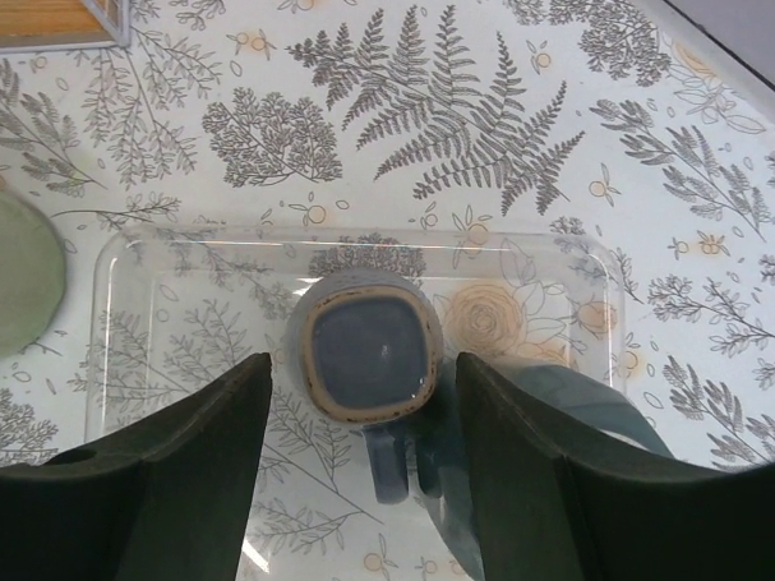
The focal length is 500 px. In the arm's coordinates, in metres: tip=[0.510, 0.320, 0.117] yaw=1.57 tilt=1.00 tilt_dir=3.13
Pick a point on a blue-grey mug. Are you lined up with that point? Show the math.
Blue-grey mug: at (367, 351)
Going straight down, the gripper lands at: (362, 363)
Error right in the image ≈ 0.002 m
Error up in the image ≈ 0.003 m
Image right, in the arm's axes = (cos(yaw), sin(yaw)) = (cos(1.57), sin(1.57)) = (0.001, 1.000)
Image up, in the arm's axes = (-sin(yaw), cos(yaw)) = (-1.000, 0.001)
Move = error right · image right + error up · image up = 0.002 · (0.001, 1.000) + 0.003 · (-1.000, 0.001) = (-0.003, 0.002) m
Goal = tip + move = (0.510, 0.320) + (-0.003, 0.002) = (0.507, 0.322) m
Distance to move = √((-0.003)² + 0.002²) = 0.004 m
Lined up (within 0.02 m)? 0.004 < 0.02, so yes
